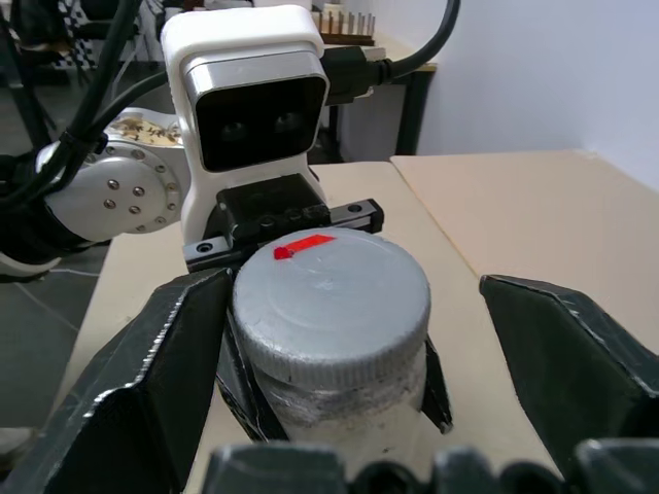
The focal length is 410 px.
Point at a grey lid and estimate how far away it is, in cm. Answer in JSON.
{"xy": [333, 316], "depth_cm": 8.9}
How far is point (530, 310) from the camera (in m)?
0.08
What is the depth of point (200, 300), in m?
0.08
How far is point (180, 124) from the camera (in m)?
0.13
